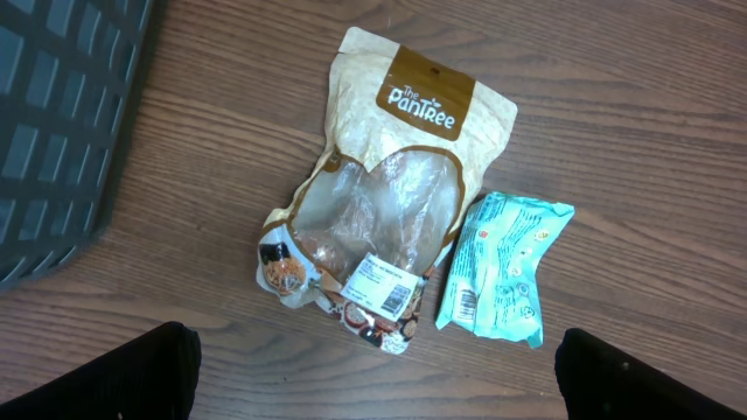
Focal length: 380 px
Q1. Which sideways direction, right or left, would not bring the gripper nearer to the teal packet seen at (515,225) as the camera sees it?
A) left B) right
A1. A) left

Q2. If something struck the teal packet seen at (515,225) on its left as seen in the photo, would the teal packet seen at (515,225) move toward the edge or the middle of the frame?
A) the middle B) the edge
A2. B) the edge

